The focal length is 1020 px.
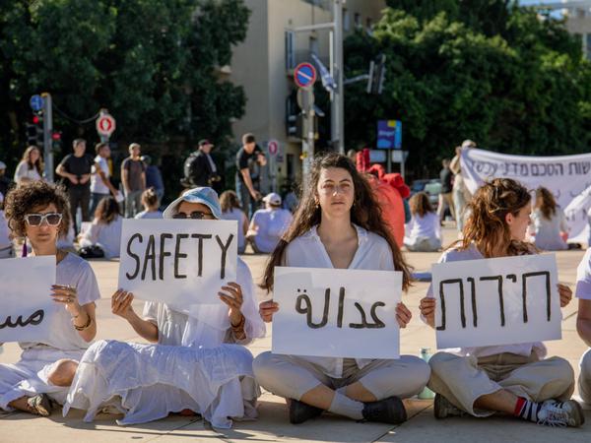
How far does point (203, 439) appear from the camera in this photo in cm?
455

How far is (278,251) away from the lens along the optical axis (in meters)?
5.20

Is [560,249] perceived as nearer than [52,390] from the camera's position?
No

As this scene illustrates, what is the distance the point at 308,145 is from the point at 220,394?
16244 mm

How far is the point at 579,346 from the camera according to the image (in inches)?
273

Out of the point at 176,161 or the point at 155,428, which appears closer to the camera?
the point at 155,428

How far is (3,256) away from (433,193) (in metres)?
28.5

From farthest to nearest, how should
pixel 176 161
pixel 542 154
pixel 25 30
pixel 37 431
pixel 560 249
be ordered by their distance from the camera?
pixel 542 154 > pixel 176 161 > pixel 25 30 > pixel 560 249 > pixel 37 431

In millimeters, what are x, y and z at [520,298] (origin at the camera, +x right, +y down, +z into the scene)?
(1087, 373, 4914)

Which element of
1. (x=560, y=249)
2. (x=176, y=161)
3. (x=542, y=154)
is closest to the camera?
(x=560, y=249)

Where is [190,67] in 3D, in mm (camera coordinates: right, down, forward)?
(-3610, -5305, 35031)

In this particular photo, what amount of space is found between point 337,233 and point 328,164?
36cm

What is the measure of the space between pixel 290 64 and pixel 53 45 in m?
12.9

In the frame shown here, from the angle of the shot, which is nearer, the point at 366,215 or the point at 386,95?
the point at 366,215

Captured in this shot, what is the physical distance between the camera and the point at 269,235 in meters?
15.7

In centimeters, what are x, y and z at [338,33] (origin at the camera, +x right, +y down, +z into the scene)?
(113, -495, 2686)

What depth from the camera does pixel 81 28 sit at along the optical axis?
2961 centimetres

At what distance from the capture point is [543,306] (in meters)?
4.90

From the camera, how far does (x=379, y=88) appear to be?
2909 centimetres

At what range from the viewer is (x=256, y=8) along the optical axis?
128ft

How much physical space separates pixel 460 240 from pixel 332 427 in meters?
1.18

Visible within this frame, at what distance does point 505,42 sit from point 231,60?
11.3 metres

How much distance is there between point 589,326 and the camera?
496cm
